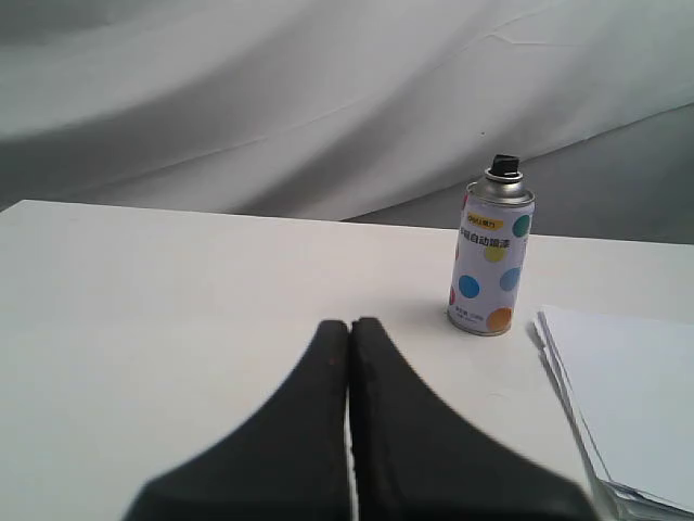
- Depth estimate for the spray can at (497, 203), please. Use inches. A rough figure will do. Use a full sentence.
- Looking through the camera, the spray can at (497, 203) is about 17 in away.
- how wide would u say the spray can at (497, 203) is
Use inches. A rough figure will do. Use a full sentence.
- The spray can at (497, 203) has a width of 2 in.
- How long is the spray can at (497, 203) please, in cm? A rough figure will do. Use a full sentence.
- The physical length of the spray can at (497, 203) comes to roughly 16 cm.
